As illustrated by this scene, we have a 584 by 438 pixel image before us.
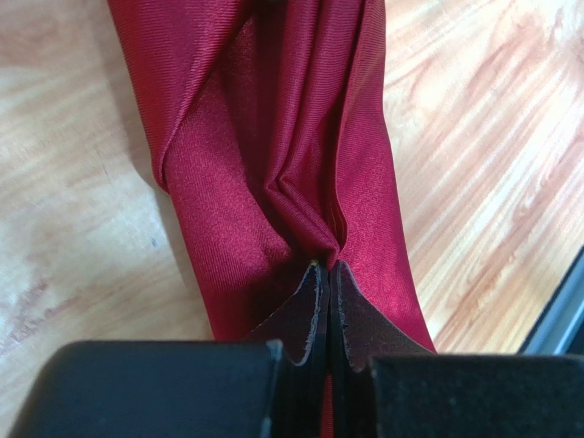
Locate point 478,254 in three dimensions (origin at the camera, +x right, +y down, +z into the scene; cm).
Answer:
(10.6, 2.0, 21.5)

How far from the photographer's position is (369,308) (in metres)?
0.099

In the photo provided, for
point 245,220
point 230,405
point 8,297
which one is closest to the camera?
point 230,405

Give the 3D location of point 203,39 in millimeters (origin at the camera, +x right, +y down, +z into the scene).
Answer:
(-27, -55, 125)

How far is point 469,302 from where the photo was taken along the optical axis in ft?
0.701

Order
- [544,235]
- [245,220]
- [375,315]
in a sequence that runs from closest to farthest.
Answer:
1. [375,315]
2. [245,220]
3. [544,235]

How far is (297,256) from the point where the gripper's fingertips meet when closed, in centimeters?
1.4

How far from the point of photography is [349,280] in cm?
12.2

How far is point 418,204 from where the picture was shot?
0.622 feet

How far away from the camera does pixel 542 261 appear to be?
0.823 ft

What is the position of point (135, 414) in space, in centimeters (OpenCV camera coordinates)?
(-1.2, 1.5, 3.1)

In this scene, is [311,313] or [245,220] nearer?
[311,313]

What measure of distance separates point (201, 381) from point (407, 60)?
0.600ft

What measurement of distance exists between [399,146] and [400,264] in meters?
0.055

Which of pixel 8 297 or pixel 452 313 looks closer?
pixel 8 297

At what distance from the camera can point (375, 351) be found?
7.2cm

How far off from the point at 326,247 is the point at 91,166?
3.16 inches

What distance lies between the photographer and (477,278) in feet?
0.707

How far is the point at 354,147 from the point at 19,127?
10.9 cm

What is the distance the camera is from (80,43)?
0.119 m

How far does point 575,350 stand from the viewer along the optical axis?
0.886ft

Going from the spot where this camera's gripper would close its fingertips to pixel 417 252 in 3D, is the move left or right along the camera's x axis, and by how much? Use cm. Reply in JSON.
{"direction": "right", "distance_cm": 4.7}

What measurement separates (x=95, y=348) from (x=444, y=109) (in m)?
0.197

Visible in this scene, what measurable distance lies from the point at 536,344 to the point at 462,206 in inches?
5.12

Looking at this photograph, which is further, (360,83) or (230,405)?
(360,83)

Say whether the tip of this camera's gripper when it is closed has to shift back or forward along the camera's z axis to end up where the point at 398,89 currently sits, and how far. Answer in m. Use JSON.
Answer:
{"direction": "forward", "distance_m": 0.031}

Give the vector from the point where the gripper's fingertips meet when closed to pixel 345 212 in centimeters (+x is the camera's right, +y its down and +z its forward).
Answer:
(0.7, -2.3, 0.6)
